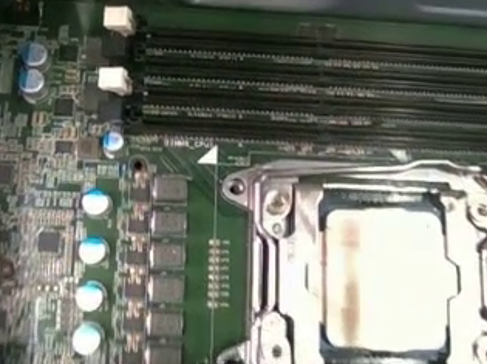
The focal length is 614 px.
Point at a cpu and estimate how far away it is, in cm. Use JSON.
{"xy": [385, 278], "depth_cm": 19.5}
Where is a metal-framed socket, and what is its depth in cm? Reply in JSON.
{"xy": [282, 290], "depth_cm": 19.3}
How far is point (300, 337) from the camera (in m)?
0.190
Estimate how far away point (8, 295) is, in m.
0.191
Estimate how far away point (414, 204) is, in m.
0.203
